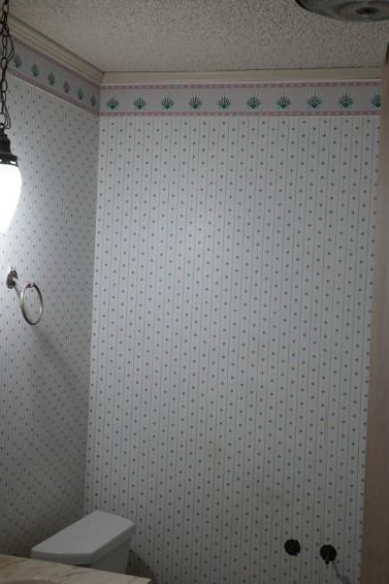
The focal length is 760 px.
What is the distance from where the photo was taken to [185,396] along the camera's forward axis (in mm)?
2973

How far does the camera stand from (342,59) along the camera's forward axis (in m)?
2.65

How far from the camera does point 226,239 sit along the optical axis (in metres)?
2.92

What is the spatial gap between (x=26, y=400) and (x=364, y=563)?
63.3 inches

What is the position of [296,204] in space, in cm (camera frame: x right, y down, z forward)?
(39, -33, 284)

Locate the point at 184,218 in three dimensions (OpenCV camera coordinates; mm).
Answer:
(-40, -290, 2967)

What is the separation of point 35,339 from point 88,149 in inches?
31.8

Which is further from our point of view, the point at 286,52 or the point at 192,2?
the point at 286,52

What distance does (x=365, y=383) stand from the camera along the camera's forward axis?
2793 millimetres

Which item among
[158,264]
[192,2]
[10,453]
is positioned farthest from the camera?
[158,264]

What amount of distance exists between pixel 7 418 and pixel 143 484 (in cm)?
77

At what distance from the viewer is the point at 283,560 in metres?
2.87

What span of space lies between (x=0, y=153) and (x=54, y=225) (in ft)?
2.15

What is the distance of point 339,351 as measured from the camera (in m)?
2.80

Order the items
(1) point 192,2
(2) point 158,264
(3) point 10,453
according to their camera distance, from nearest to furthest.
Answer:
(1) point 192,2 → (3) point 10,453 → (2) point 158,264

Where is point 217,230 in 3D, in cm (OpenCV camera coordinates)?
(9, -24, 293)

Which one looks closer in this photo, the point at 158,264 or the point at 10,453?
the point at 10,453

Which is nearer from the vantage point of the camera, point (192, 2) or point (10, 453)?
point (192, 2)

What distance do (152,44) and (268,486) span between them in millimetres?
1671

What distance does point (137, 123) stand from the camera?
3009 millimetres

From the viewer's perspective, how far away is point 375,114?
2.77 m

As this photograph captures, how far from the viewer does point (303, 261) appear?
2837 millimetres

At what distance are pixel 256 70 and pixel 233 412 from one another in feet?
4.29
